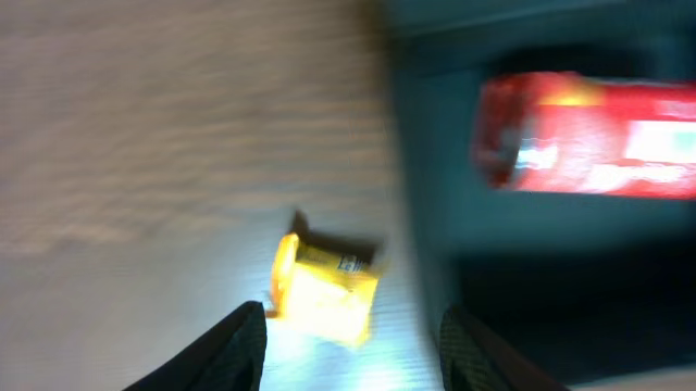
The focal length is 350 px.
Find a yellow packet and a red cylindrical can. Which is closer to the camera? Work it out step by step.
Yellow packet: at (322, 280), depth ≈ 21.2 cm
Red cylindrical can: at (581, 135), depth ≈ 16.7 cm
Depths: 16.7 < 21.2
Answer: red cylindrical can
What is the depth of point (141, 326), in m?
0.252
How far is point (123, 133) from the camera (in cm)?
23.6
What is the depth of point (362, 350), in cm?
25.5
